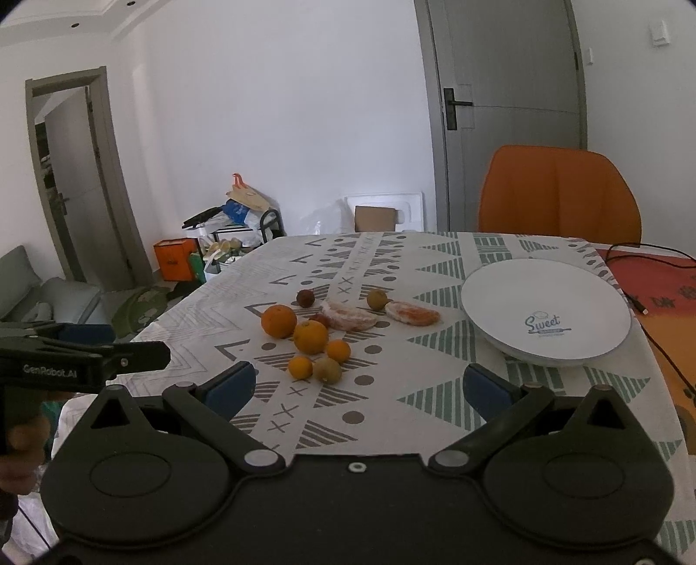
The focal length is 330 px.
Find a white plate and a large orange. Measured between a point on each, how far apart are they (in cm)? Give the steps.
White plate: pixel (545, 311), depth: about 34.2 cm
Large orange: pixel (278, 320), depth: about 36.7 cm
Gap in the image plane: about 31.6 cm
Depth gap = 36.7 - 34.2 = 2.5 cm
Total distance = sqrt(gap in the image plane^2 + depth gap^2) = sqrt(31.6^2 + 2.5^2) = 31.7 cm
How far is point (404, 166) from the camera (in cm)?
168.7
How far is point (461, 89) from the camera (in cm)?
138.4
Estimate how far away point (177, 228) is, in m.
2.35
